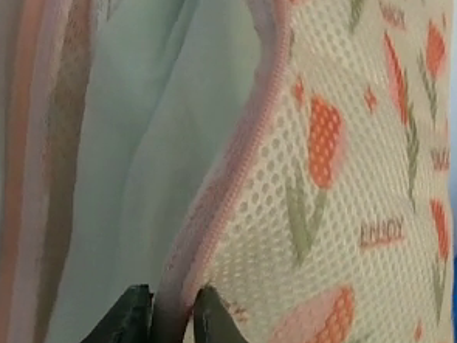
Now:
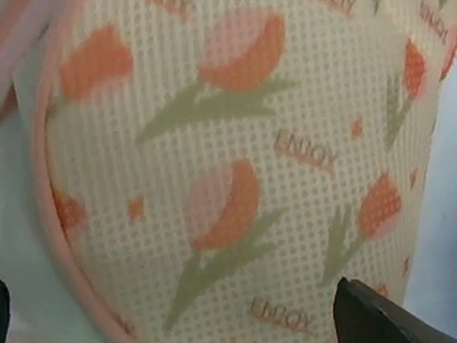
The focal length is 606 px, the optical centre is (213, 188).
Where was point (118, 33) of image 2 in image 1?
moved
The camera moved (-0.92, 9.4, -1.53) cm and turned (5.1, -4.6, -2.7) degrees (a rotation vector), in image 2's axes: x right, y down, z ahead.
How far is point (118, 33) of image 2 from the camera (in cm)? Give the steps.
Match in image 1: it moved, so can't triangulate
Depth by eye: about 15.4 cm
